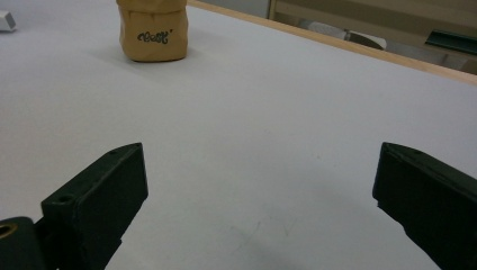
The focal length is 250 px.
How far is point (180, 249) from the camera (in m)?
0.14
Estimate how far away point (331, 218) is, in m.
0.16
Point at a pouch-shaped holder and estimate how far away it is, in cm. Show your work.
Pixel: (154, 24)
Edges: (120, 30), (187, 30)
Size in pixels = 187 - 120 = 67 px
Physical size ≈ 7.3 cm
Distance from the camera = focal length × physical size / size in pixels = 250 × 7.3 / 67 = 27.2 cm
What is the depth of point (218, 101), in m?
0.25
